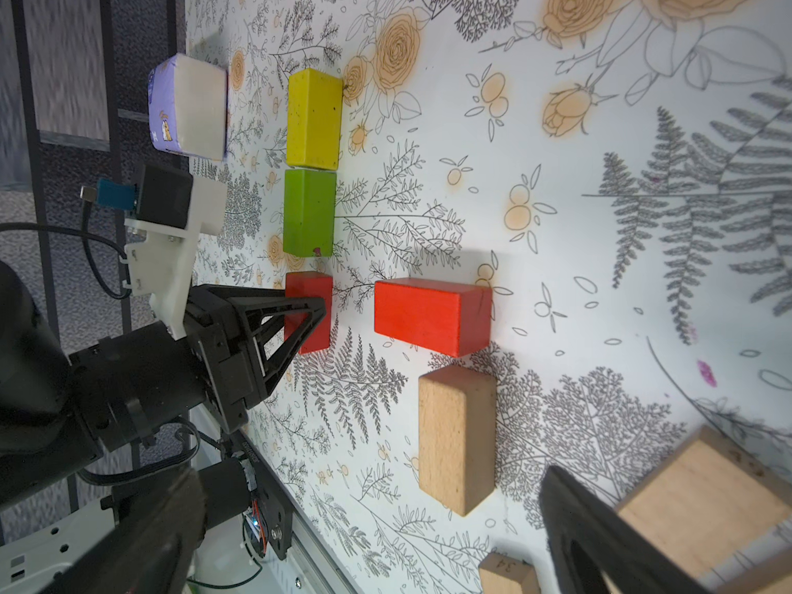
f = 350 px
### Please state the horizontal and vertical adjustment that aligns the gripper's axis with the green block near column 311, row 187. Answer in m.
0.043 to the left, then 0.035 up

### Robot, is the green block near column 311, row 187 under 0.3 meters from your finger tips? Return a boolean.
True

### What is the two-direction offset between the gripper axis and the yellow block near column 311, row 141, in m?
0.042 to the left, then 0.064 up

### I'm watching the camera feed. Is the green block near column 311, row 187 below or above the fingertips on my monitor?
Above

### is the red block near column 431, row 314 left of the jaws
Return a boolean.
False

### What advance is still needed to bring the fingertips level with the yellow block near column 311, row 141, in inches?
8.0

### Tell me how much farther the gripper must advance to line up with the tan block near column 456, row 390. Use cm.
6.6

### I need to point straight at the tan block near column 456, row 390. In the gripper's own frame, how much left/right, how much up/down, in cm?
4.2 to the right, then 2.7 down

